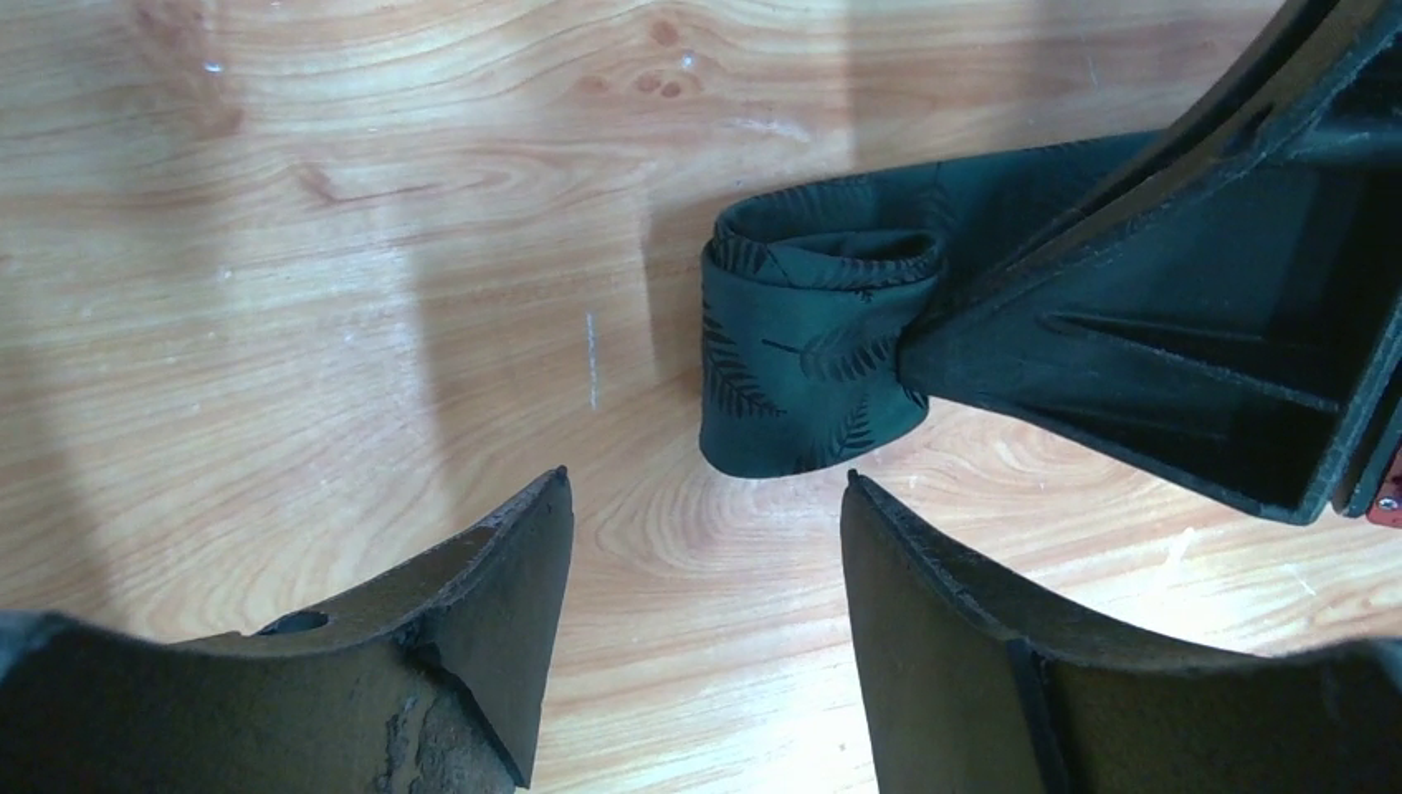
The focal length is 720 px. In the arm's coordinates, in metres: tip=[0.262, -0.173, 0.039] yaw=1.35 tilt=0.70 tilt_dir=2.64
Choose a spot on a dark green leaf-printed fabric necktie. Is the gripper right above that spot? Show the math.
Dark green leaf-printed fabric necktie: at (825, 288)
Spot straight below the gripper: (679, 447)
Error right in the image ≈ 0.024 m
Error up in the image ≈ 0.041 m
Image right, in the arm's axes = (cos(yaw), sin(yaw)) = (cos(1.35), sin(1.35)) = (0.219, 0.976)
Image up, in the arm's axes = (-sin(yaw), cos(yaw)) = (-0.976, 0.219)
Move = error right × image right + error up × image up = 0.024 × (0.219, 0.976) + 0.041 × (-0.976, 0.219) = (-0.035, 0.032) m
New position = tip + move = (0.262, -0.173) + (-0.035, 0.032) = (0.227, -0.141) m
Length of the move = √((-0.035)² + 0.032²) = 0.047 m
Lined up (within 0.02 m)? 0.047 ≥ 0.02, so no
